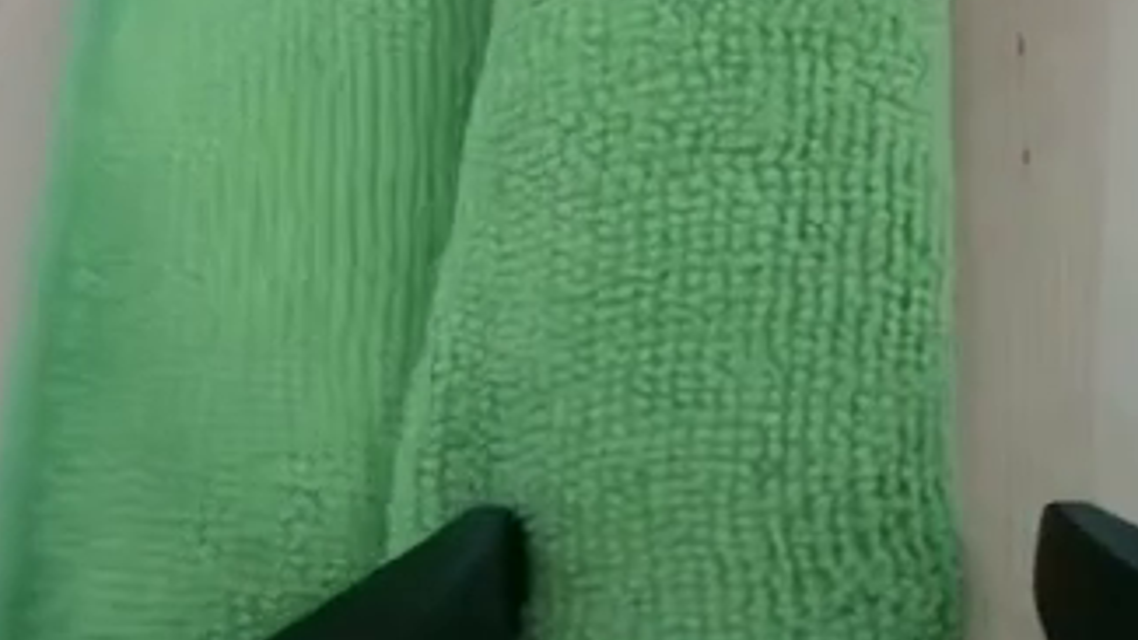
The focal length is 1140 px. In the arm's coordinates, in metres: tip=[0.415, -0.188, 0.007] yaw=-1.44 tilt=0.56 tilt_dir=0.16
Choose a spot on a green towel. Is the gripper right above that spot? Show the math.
Green towel: pixel (502, 190)
Spot straight below the gripper: (769, 561)
Gap right in the image ~ -0.026 m
Gap up in the image ~ 0.038 m
Image right, in the arm's axes = (cos(yaw), sin(yaw)) = (cos(-1.44), sin(-1.44)) = (0.130, -0.991)
Image up, in the arm's axes = (-sin(yaw), cos(yaw)) = (0.991, 0.130)
Move = gap right * image right + gap up * image up = -0.026 * (0.130, -0.991) + 0.038 * (0.991, 0.130) = (0.034, 0.031) m
Goal = tip + move = (0.415, -0.188) + (0.034, 0.031) = (0.449, -0.157) m
Distance to move = sqrt(0.034**2 + 0.031**2) = 0.046 m
Lined up (within 0.02 m)? 0.046 >= 0.02, so no
